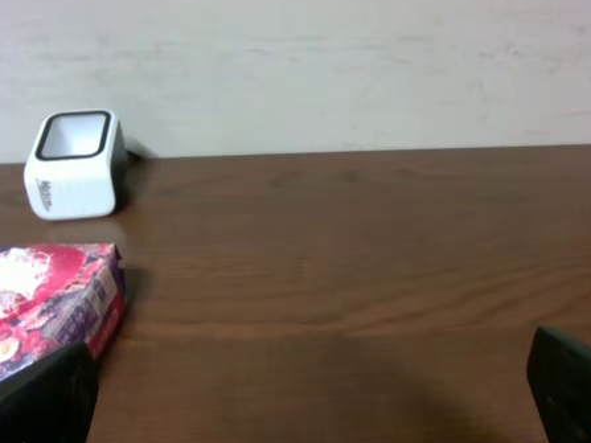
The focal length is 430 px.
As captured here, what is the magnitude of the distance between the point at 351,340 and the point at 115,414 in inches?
6.42

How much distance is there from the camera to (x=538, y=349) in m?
0.090

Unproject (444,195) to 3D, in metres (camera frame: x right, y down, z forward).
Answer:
(0.173, -0.031, 0.493)

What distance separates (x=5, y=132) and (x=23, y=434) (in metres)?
0.645

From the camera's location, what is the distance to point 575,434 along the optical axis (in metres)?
0.081

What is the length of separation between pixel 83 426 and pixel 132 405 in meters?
0.209

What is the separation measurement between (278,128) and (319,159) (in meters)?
0.071

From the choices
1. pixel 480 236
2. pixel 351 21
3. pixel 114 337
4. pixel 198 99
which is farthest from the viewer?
pixel 198 99

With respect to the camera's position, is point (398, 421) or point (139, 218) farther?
point (139, 218)

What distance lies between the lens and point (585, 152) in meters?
0.584

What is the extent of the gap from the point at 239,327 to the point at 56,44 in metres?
0.442

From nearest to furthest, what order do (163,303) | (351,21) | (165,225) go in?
(163,303) < (165,225) < (351,21)

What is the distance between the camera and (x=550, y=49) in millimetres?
543

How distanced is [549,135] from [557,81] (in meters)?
0.078

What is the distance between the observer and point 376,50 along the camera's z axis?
1.777 ft

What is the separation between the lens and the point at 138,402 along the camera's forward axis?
0.908 feet

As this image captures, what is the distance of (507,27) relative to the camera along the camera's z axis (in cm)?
52.9

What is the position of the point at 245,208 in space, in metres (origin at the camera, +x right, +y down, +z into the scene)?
(-0.056, -0.015, 0.485)

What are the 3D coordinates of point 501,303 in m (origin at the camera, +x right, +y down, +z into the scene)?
(0.164, 0.065, 0.338)

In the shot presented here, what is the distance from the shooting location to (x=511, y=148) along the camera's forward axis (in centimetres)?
60.5

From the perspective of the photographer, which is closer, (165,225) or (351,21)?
(165,225)

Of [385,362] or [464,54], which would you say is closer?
[385,362]

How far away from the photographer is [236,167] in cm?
57.6
